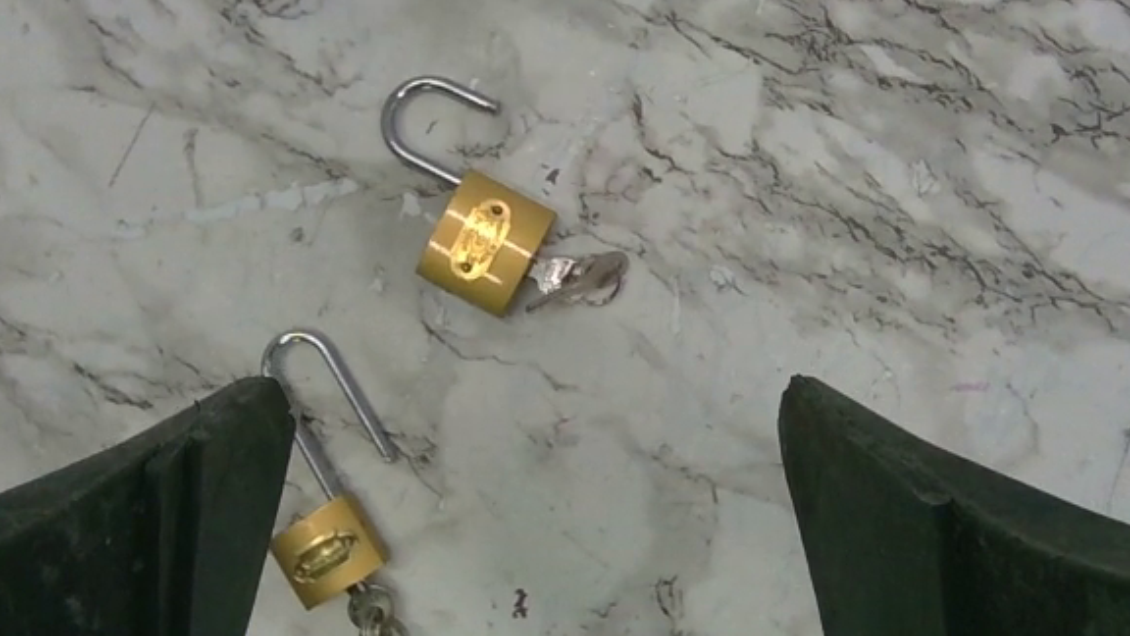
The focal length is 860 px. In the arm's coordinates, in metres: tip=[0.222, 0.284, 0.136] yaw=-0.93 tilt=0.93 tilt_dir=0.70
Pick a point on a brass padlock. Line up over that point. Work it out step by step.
Brass padlock: pixel (495, 222)
Going straight down, the gripper lands at: (574, 367)
Gap right in the image ~ -0.022 m
Gap up in the image ~ 0.044 m
Image right, in the arm's axes = (cos(yaw), sin(yaw)) = (cos(-0.93), sin(-0.93)) = (0.598, -0.802)
Image up, in the arm's axes = (-sin(yaw), cos(yaw)) = (0.802, 0.598)
Move = gap right * image right + gap up * image up = -0.022 * (0.598, -0.802) + 0.044 * (0.802, 0.598) = (0.022, 0.044) m
Goal = tip + move = (0.222, 0.284) + (0.022, 0.044) = (0.244, 0.328) m
Length of the move = sqrt(0.022**2 + 0.044**2) = 0.049 m
Lined up already (within 0.02 m)? 0.049 >= 0.02, so no
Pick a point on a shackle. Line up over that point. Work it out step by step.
Shackle: pixel (424, 85)
Going straight down, the gripper lands at: (574, 367)
Gap right in the image ~ -0.047 m
Gap up in the image ~ 0.090 m
Image right, in the arm's axes = (cos(yaw), sin(yaw)) = (cos(-0.93), sin(-0.93)) = (0.598, -0.802)
Image up, in the arm's axes = (-sin(yaw), cos(yaw)) = (0.802, 0.598)
Move = gap right * image right + gap up * image up = -0.047 * (0.598, -0.802) + 0.090 * (0.802, 0.598) = (0.044, 0.092) m
Goal = tip + move = (0.222, 0.284) + (0.044, 0.092) = (0.266, 0.376) m
Length of the move = sqrt(0.044**2 + 0.092**2) = 0.102 m
Lined up already (within 0.02 m)? 0.102 >= 0.02, so no
